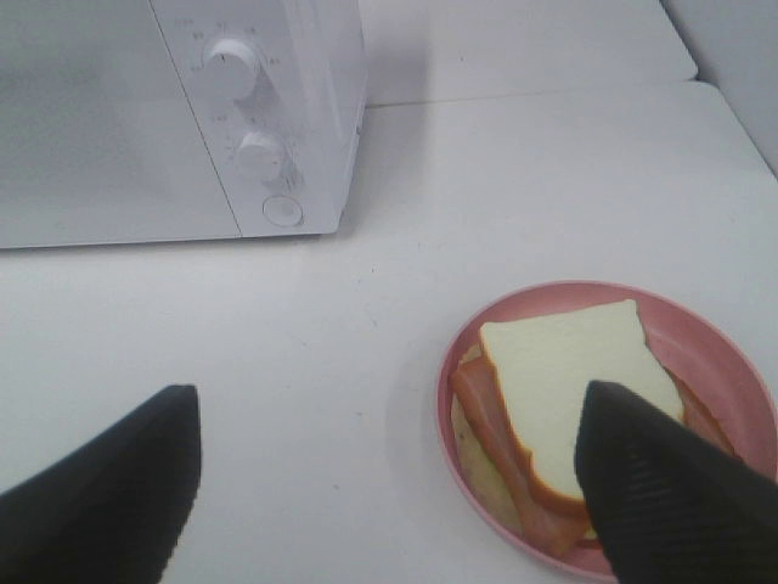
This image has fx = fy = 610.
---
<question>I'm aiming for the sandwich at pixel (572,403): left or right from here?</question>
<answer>Right</answer>
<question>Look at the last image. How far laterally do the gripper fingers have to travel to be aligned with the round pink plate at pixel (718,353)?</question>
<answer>0.228m to the right</answer>
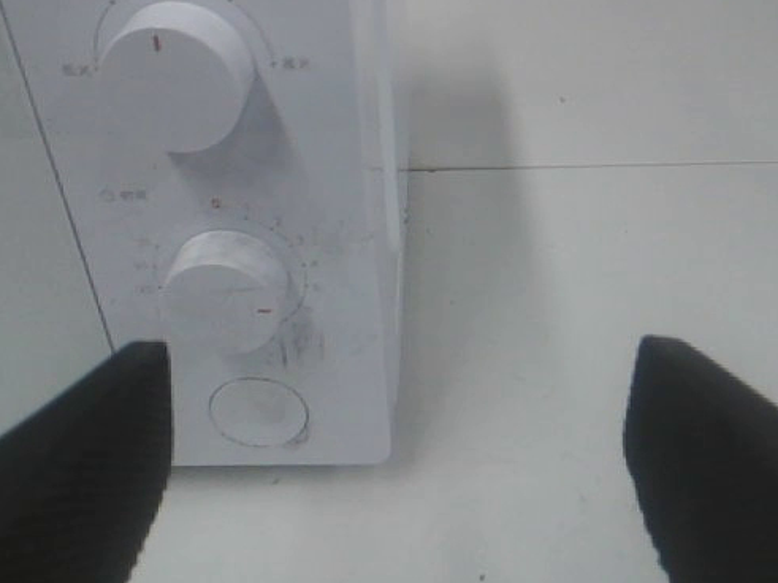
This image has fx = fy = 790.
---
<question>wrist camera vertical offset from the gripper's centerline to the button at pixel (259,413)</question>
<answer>0.106m down</answer>
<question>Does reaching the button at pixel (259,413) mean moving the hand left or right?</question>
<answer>Left</answer>
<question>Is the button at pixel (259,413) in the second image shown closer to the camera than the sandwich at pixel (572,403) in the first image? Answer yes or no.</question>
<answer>Yes</answer>
